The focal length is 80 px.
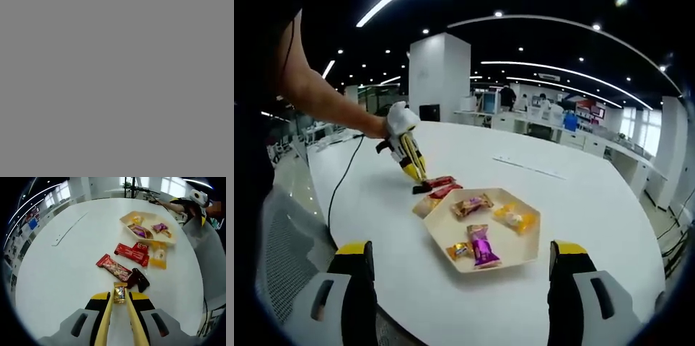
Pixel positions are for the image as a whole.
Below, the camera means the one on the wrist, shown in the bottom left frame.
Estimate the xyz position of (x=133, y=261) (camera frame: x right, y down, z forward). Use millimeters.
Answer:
(37, 1, 179)

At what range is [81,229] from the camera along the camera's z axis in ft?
0.872

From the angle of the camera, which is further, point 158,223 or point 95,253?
point 158,223

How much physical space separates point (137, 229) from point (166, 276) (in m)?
0.155

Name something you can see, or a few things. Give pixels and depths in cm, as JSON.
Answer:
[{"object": "beige hexagonal tray", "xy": [151, 220], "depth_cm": 28.0}, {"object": "brown-purple candy", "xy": [139, 230], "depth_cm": 20.5}, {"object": "yellow packet", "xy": [159, 256], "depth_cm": 15.9}, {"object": "small gold-wrapped candy", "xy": [120, 293], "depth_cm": 12.6}, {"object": "dark wrapper", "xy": [138, 279], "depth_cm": 14.3}]

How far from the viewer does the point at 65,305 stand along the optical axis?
12.0 centimetres

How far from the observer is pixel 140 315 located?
54 millimetres

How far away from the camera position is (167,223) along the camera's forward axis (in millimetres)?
238

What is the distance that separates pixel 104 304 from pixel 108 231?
23.0cm

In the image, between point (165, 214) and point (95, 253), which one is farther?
point (165, 214)

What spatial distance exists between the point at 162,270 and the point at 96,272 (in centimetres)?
16.0

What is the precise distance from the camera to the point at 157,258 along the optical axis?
15.9cm

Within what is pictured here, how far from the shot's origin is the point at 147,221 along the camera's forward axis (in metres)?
0.271

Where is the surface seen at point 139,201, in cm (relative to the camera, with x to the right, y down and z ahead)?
(19.4, -54.2, 50.3)

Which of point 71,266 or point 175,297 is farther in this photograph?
point 71,266

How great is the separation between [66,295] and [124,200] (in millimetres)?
718

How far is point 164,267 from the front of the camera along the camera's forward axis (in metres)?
0.163

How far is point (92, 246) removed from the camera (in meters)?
0.209
